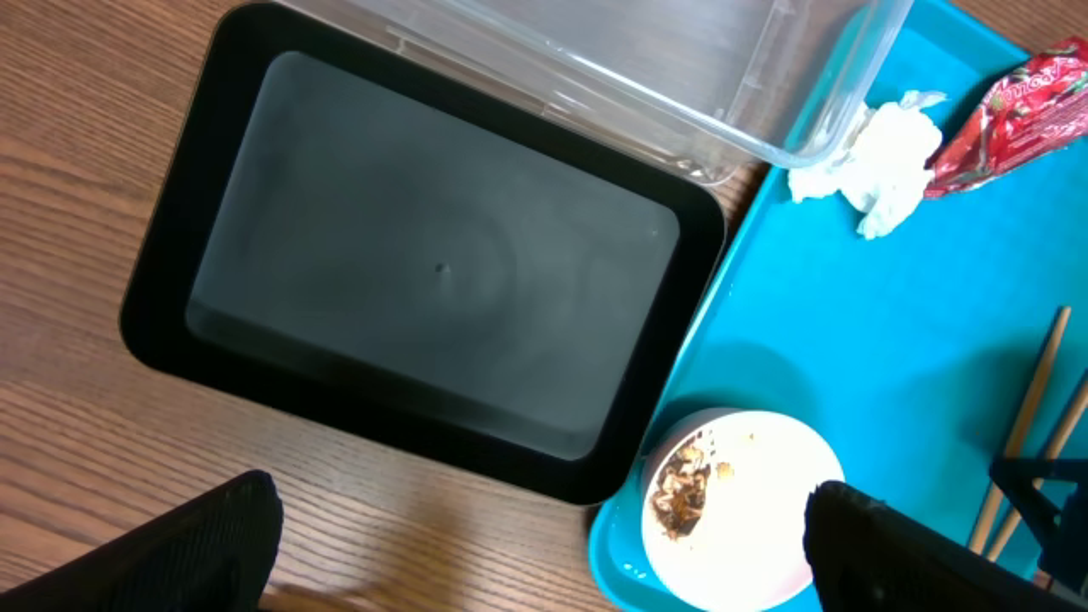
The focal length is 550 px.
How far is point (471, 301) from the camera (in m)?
0.32
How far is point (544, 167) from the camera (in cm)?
31.6
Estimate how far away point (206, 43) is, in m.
0.29
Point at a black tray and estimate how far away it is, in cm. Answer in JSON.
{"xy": [425, 269], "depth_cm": 31.6}
